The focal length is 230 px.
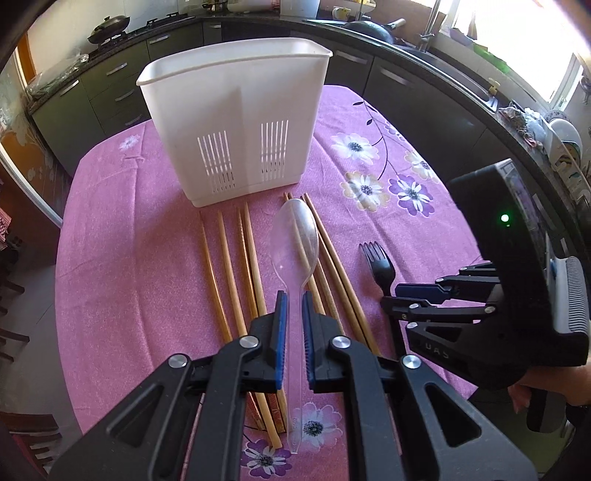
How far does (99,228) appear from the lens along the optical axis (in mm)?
218

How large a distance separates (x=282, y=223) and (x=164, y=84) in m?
0.125

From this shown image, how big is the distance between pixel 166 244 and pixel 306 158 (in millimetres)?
177

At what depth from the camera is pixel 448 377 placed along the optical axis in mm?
172

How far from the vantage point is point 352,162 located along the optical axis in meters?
0.295

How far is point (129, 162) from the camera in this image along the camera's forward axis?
0.271 metres

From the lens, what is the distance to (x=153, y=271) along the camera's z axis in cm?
20.4

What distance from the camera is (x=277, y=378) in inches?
2.57

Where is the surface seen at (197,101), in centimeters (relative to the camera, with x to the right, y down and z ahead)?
(-6.8, -10.0, 12.8)

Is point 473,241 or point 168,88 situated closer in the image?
point 168,88

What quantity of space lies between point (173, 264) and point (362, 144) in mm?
307

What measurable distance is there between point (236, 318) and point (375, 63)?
31.09 inches

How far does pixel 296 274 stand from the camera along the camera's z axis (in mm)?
133

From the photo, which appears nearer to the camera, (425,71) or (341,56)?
(425,71)

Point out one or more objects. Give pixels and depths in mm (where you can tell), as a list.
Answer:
- purple flowered cloth [147,259]: 209 mm
- fork [378,265]: 217 mm
- white slotted utensil holder [236,122]: 159 mm
- clear plastic spoon [297,236]

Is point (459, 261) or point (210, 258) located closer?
point (210, 258)

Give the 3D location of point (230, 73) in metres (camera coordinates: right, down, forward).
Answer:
(-0.042, -0.113, 0.117)

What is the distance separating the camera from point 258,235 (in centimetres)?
23.3
